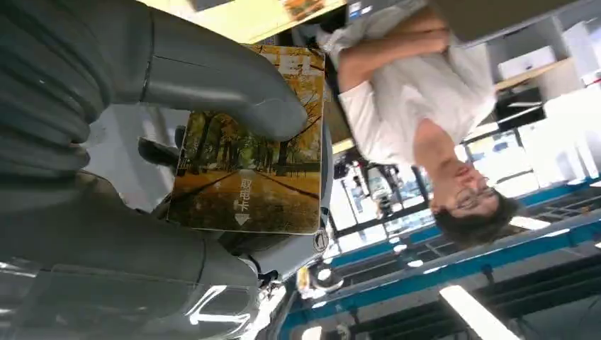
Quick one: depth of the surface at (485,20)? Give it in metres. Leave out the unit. 0.209
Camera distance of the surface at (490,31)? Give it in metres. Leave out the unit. 0.205
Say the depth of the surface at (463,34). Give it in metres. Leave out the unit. 0.210
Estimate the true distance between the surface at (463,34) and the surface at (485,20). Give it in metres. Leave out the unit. 0.017
